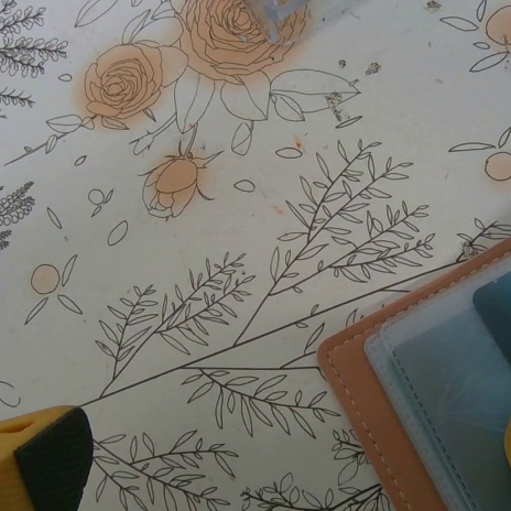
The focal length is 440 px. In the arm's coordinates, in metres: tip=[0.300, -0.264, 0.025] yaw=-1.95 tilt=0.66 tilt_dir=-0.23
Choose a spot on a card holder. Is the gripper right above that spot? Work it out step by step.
Card holder: at (366, 386)
Going straight down, the gripper lands at: (306, 415)
Error right in the image ≈ 0.015 m
Error up in the image ≈ 0.007 m
Image right, in the arm's axes = (cos(yaw), sin(yaw)) = (cos(-1.95), sin(-1.95)) = (-0.370, -0.929)
Image up, in the arm's axes = (-sin(yaw), cos(yaw)) = (0.929, -0.370)
Move = error right · image right + error up · image up = 0.015 · (-0.370, -0.929) + 0.007 · (0.929, -0.370) = (0.001, -0.017) m
Target = tip + move = (0.300, -0.264) + (0.001, -0.017) = (0.301, -0.281) m
Distance to move = √(0.001² + (-0.017)²) = 0.017 m
Lined up (within 0.02 m)? 0.017 < 0.02, so yes
